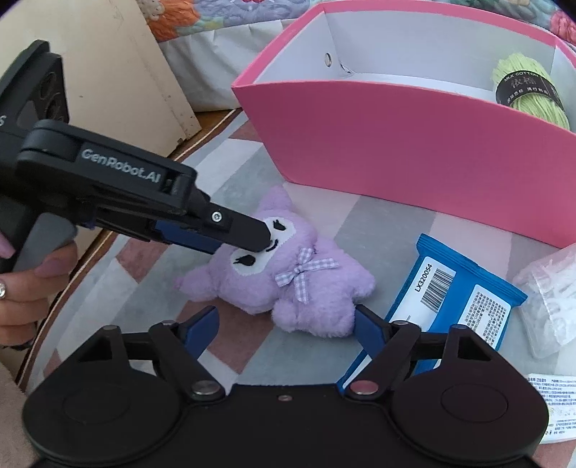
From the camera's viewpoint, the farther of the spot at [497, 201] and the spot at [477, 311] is the spot at [497, 201].
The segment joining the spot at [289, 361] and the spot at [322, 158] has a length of 14.1 cm.
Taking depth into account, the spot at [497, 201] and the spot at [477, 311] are 7.9 cm apart.
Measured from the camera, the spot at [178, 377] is 5.7 cm away.
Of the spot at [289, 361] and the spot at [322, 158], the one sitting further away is the spot at [322, 158].
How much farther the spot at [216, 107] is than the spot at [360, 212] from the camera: 18.0 cm.
